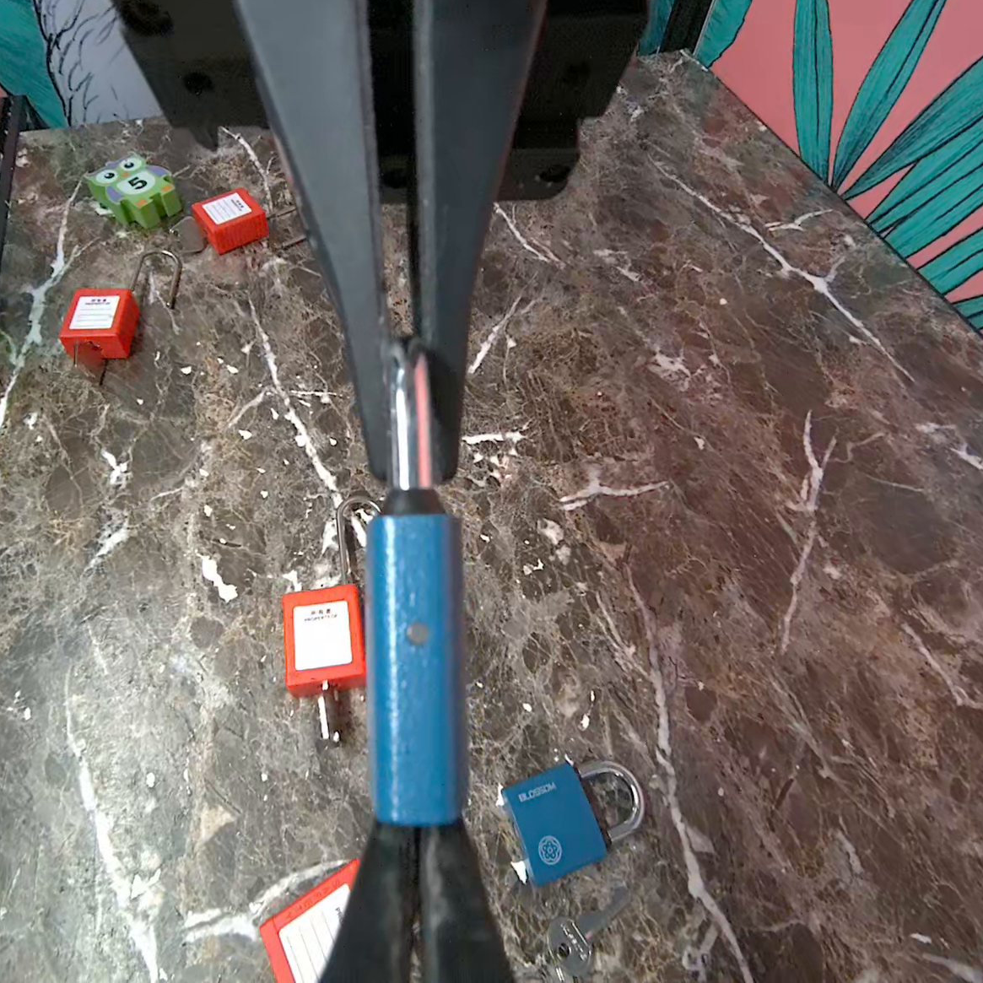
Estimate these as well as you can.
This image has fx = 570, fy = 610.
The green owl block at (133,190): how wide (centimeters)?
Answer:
5.8
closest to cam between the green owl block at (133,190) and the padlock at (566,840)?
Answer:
padlock
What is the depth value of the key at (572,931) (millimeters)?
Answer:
242
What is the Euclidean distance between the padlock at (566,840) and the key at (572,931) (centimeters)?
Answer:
3.3
